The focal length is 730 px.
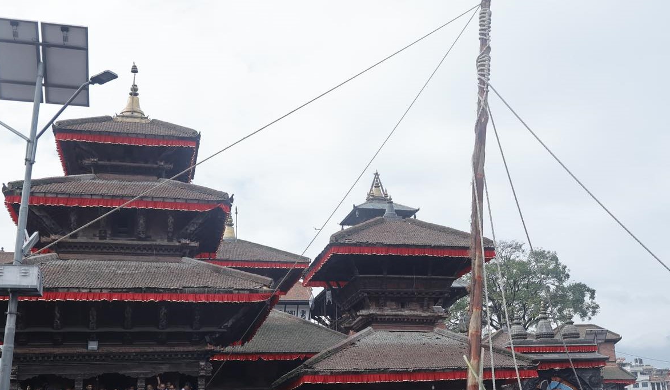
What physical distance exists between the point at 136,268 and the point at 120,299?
2.67 m

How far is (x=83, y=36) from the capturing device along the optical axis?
13.9m

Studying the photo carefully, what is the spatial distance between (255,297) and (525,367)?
9.10m

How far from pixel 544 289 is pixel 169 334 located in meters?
33.1

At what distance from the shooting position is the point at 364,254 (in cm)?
2658

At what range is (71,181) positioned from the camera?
26.1m

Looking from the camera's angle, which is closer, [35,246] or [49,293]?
[49,293]

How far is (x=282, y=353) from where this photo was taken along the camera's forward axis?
2580 centimetres

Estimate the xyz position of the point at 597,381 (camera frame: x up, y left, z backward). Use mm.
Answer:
(-8679, -12194, -32491)

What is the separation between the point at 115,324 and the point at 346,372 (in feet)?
23.2

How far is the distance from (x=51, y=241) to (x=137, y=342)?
4870 mm

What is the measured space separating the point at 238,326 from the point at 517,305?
2916cm

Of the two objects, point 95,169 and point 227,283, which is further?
point 95,169

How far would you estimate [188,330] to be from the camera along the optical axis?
74.5ft

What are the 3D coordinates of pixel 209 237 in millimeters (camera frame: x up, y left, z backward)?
(-1671, 4710, -28545)

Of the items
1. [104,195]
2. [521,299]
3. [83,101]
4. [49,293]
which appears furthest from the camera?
[521,299]

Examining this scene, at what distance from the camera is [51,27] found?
13906 mm

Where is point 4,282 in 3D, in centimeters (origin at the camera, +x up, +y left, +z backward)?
(-137, 504, -1182)

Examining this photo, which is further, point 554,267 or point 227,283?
point 554,267

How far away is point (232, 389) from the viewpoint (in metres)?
26.4

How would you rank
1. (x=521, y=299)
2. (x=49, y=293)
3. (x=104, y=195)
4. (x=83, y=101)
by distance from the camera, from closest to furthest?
(x=83, y=101), (x=49, y=293), (x=104, y=195), (x=521, y=299)

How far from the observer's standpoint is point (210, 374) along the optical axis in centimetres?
2319

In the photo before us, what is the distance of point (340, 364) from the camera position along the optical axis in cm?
2292
